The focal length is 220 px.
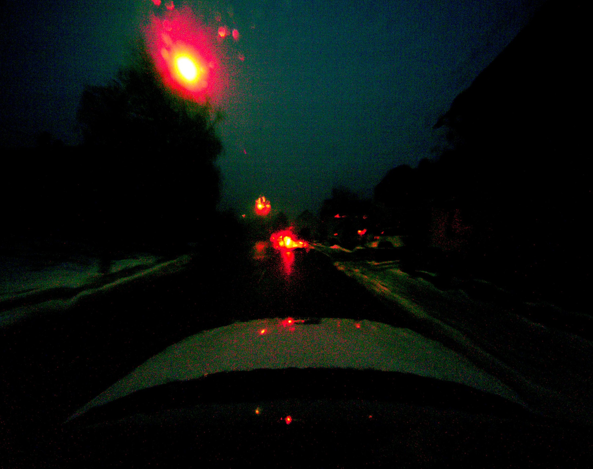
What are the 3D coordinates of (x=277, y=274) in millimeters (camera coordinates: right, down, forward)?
(-893, 1566, 8466)

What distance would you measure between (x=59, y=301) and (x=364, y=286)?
722cm

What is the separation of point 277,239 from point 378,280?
2907cm

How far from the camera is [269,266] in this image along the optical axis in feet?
35.8

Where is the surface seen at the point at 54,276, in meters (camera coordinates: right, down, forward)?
(-7.35, 1.29, 6.64)

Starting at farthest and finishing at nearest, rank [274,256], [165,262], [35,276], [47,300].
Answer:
[274,256] > [165,262] > [35,276] > [47,300]

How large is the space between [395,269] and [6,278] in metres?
12.1

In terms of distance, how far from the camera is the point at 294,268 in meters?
9.83

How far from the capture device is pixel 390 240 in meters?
12.7

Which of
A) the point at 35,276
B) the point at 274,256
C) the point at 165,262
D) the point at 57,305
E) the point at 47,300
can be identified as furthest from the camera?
the point at 274,256

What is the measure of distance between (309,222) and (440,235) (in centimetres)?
6217

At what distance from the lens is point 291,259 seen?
13412mm

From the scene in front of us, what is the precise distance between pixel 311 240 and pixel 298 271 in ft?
85.3

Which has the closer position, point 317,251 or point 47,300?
point 47,300

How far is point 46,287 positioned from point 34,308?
78.9 inches

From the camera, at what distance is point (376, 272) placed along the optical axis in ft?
26.7

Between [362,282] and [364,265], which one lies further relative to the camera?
[364,265]

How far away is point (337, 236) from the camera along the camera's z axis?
4189cm

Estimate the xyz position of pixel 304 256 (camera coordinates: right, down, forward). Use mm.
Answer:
(246, 1569, 15292)

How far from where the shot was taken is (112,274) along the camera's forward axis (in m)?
7.89

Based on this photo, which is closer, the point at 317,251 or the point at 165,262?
the point at 165,262

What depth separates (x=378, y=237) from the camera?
1286 cm

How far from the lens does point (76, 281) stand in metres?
6.53
